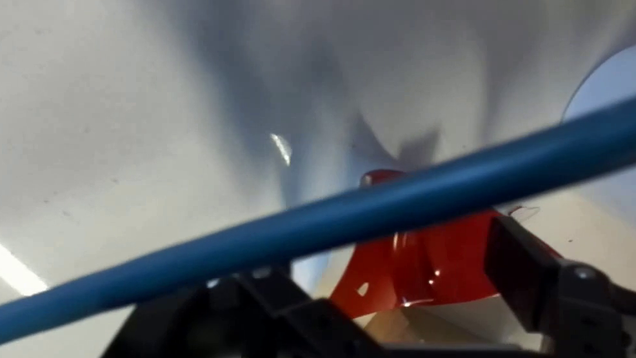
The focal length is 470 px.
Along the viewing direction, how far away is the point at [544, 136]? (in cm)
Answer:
approx. 6.2 cm
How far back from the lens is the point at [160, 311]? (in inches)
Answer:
approx. 4.0 in
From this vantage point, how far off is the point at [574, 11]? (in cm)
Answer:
approx. 18.7 cm
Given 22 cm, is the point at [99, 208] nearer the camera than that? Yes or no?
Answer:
yes
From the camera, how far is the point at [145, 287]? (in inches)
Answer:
approx. 3.6 in
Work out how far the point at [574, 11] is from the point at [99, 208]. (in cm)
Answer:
approx. 18.9 cm
